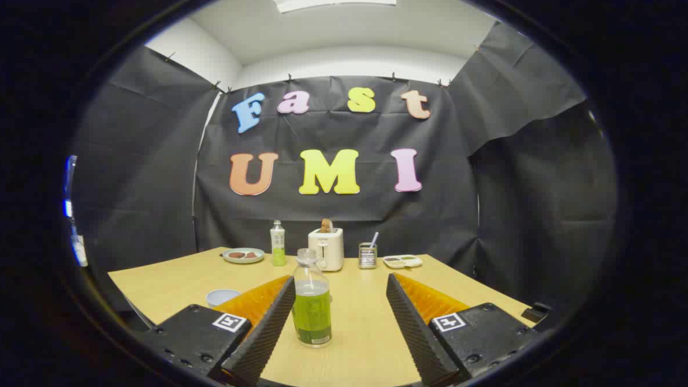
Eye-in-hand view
Question: Of the small tray located at (401, 261) and the point at (477, 201), which one is farther from the camera?
Answer: the point at (477, 201)

Question: From where this photo was taken, how far away is the white toaster located at (326, 248), in centimeters?
Answer: 64.8 centimeters

Question: Which is farther away in this picture, the utensil located at (368, 256) or the point at (254, 127)?
Answer: the point at (254, 127)

Question: Work out how far the pale blue cup located at (222, 296) is from the camera's viewpoint. In centimeters, please.
Answer: 23.3 centimeters

Question: Give the depth of the point at (200, 230) relative to the camera. In centimeters, please.
Answer: 92.8 centimeters

